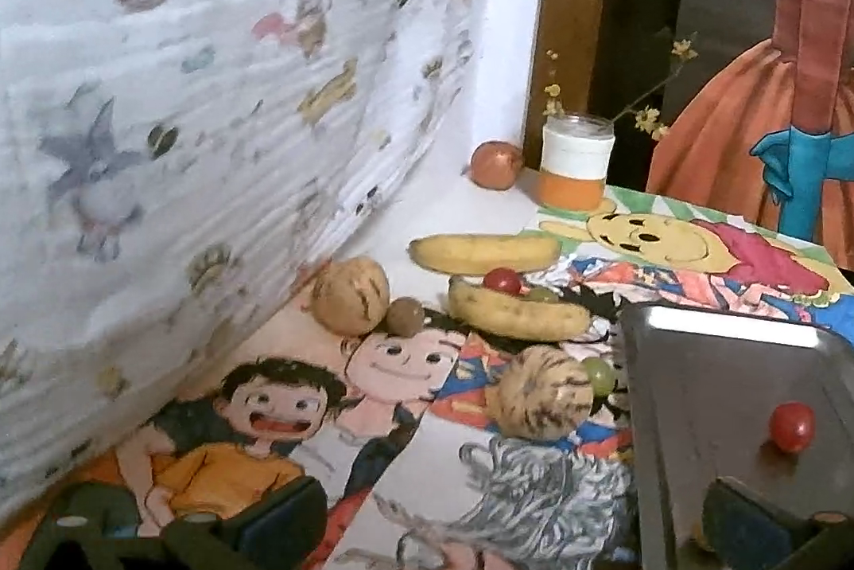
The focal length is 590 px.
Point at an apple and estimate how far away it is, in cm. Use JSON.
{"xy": [495, 164], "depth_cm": 70.4}
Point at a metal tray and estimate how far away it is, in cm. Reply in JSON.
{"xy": [708, 361], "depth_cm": 43.3}
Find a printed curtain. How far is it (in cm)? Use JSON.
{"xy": [152, 67], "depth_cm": 19.7}
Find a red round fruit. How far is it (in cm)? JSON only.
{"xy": [792, 427], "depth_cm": 33.6}
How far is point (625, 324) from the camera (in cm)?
44.8
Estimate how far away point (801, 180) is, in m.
0.885
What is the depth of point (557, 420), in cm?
31.1
